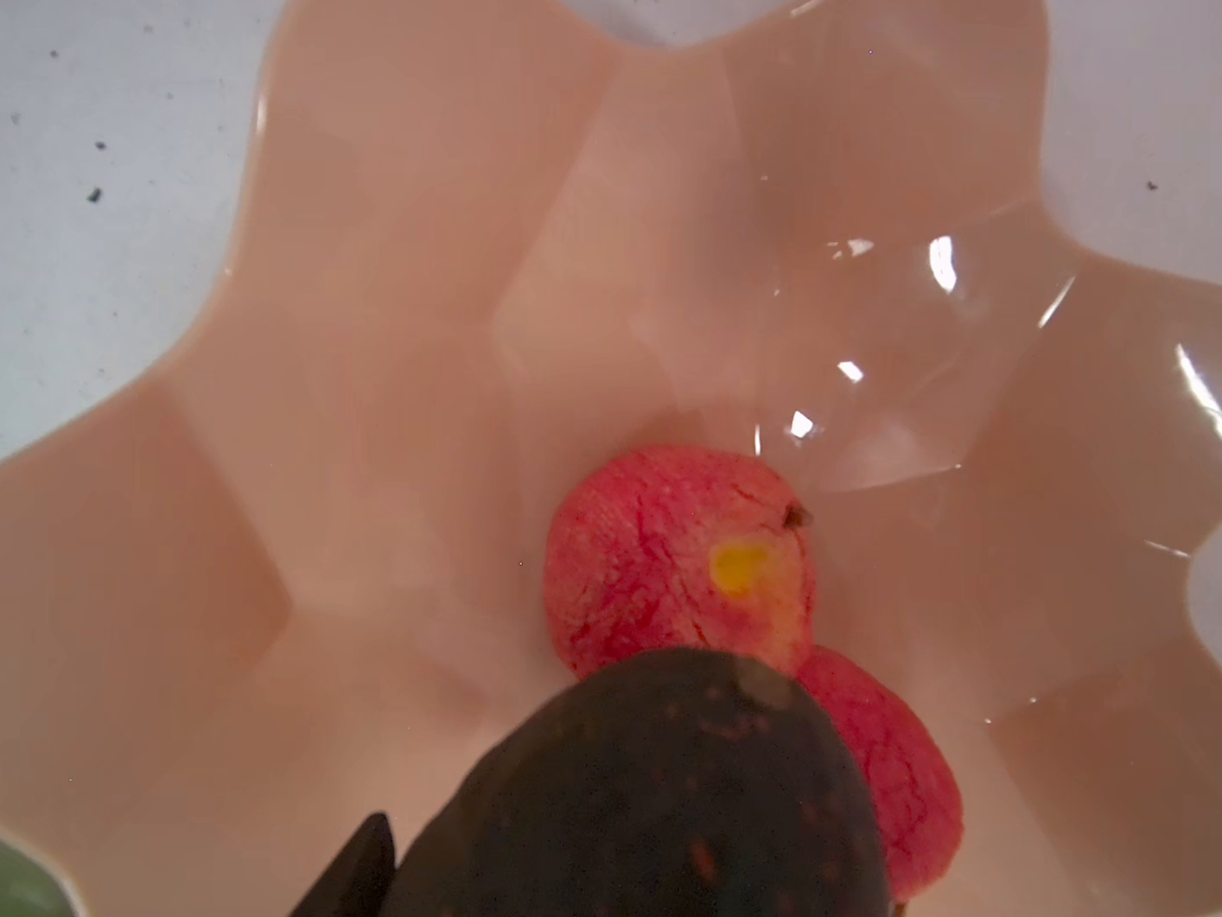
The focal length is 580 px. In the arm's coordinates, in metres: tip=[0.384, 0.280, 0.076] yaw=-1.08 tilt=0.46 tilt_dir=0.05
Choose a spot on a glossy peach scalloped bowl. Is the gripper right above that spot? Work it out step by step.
Glossy peach scalloped bowl: pixel (264, 495)
Spot straight below the gripper: (524, 710)
Offset right in the picture ≈ -0.051 m
Offset up in the picture ≈ 0.052 m
Picture right, in the arm's axes = (cos(yaw), sin(yaw)) = (cos(-1.08), sin(-1.08)) = (0.471, -0.882)
Picture up, in the arm's axes = (-sin(yaw), cos(yaw)) = (0.882, 0.471)
Move = offset right * picture right + offset up * picture up = -0.051 * (0.471, -0.882) + 0.052 * (0.882, 0.471) = (0.022, 0.069) m
New position = tip + move = (0.384, 0.280) + (0.022, 0.069) = (0.406, 0.349) m
Distance to move = sqrt(0.022^2 + 0.069^2) = 0.072 m
Lined up (within 0.02 m)? 0.072 >= 0.02, so no
